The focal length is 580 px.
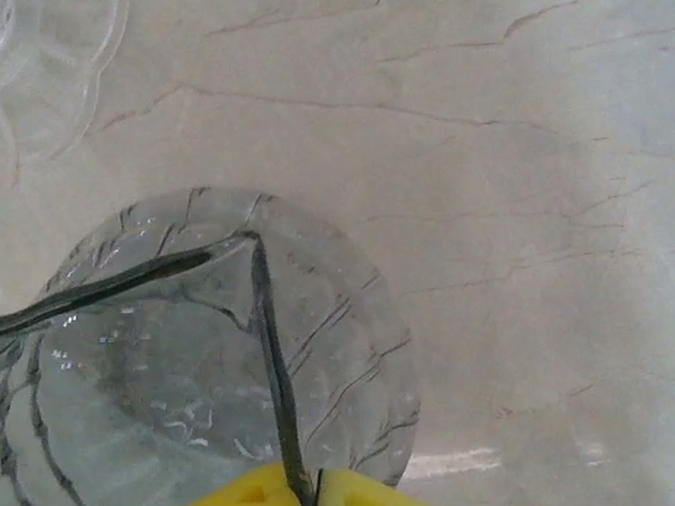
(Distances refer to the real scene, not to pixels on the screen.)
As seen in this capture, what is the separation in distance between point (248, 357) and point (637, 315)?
109 millimetres

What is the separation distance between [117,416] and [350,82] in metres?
0.12

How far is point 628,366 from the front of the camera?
0.16 metres

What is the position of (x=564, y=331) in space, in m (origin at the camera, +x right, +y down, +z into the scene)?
(0.063, 0.022, 0.163)

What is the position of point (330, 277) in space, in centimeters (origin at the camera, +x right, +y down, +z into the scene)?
(-0.2, 0.7, 16.9)

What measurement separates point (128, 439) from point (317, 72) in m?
0.12

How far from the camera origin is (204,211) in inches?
6.71

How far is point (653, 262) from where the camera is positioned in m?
0.16

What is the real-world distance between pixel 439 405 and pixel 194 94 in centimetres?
11.7

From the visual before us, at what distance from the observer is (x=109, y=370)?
167 millimetres

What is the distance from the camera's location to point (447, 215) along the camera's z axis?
164 millimetres

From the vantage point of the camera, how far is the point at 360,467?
0.557ft

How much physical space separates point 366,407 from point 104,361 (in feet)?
0.26

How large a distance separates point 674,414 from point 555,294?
0.05 meters

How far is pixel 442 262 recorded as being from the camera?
16.5 centimetres

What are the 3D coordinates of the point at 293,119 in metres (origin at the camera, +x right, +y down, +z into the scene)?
(-0.013, -0.038, 0.165)

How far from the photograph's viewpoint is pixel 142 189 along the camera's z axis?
0.17m

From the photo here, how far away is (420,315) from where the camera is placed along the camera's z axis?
6.59 inches
